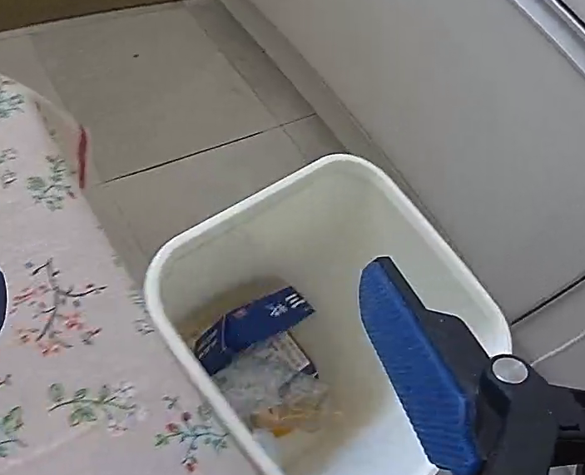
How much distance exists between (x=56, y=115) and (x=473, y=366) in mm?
371

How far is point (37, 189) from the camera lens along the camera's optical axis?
28.4 centimetres

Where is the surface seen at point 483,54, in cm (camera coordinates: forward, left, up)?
(52.8, -22.5, 19.2)

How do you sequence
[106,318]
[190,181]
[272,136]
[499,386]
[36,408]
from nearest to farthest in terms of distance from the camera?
[499,386] < [36,408] < [106,318] < [190,181] < [272,136]

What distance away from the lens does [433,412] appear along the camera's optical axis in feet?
0.279

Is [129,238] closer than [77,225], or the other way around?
[77,225]

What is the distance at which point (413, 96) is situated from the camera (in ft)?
2.047

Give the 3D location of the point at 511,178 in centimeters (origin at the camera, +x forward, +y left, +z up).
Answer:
(56.8, -26.1, 5.7)

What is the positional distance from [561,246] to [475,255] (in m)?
0.125

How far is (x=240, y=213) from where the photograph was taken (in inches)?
13.32

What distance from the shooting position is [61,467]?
0.222 meters

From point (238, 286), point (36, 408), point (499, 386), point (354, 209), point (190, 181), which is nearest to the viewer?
point (499, 386)

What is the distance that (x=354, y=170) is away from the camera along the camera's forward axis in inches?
16.09

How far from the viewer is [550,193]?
536mm

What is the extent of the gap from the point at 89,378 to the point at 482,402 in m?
0.222

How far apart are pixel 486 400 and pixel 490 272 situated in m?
0.605

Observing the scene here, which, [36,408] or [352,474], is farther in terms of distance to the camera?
[352,474]

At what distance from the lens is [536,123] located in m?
0.517

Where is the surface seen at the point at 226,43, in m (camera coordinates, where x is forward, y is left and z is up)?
(0.832, 0.108, 0.331)

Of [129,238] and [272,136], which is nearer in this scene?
[129,238]

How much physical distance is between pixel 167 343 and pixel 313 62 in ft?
1.827

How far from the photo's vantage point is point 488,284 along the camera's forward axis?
64.7cm

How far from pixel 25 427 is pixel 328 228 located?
0.303 m
